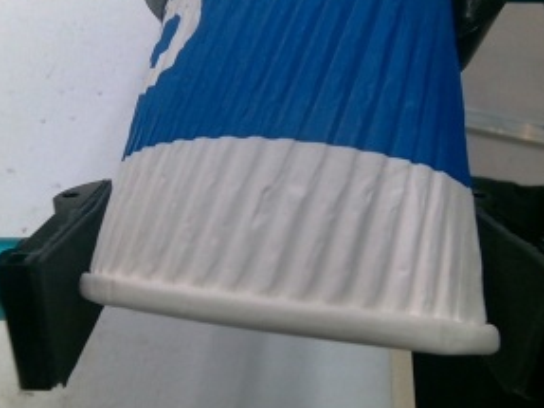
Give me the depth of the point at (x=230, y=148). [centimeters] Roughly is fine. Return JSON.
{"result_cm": 6}
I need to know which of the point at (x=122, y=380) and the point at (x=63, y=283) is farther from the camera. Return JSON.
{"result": "point at (x=122, y=380)"}
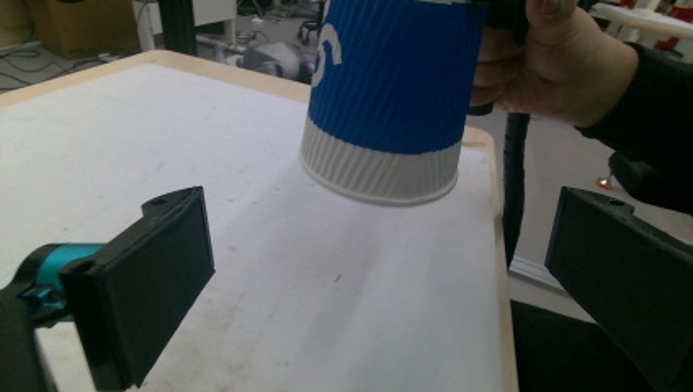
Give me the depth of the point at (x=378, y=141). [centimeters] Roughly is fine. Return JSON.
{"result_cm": 13}
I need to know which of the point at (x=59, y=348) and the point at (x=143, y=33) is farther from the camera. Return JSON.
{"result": "point at (x=143, y=33)"}
